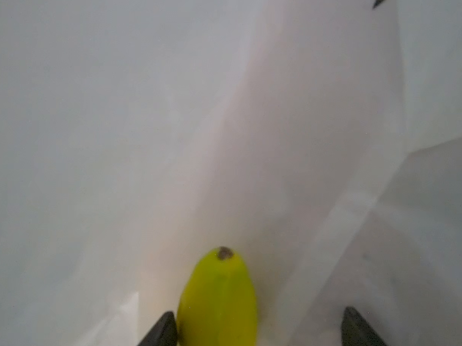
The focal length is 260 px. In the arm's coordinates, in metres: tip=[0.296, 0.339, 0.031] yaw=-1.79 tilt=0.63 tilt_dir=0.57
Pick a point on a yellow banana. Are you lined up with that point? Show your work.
Yellow banana: pixel (219, 313)
Where the gripper would land if lowered vertically: (253, 321)
Offset right in the image: about -0.008 m
Offset up in the image: about 0.007 m
Image right, in the arm's axes = (cos(yaw), sin(yaw)) = (cos(-1.79), sin(-1.79)) = (-0.217, -0.976)
Image up, in the arm's axes = (-sin(yaw), cos(yaw)) = (0.976, -0.217)
Move = offset right * image right + offset up * image up = -0.008 * (-0.217, -0.976) + 0.007 * (0.976, -0.217) = (0.009, 0.006) m
Target = tip + move = (0.296, 0.339) + (0.009, 0.006) = (0.305, 0.345) m
Length of the move = sqrt(0.009^2 + 0.006^2) = 0.011 m
Lined up (within 0.02 m)? 0.011 < 0.02, so yes
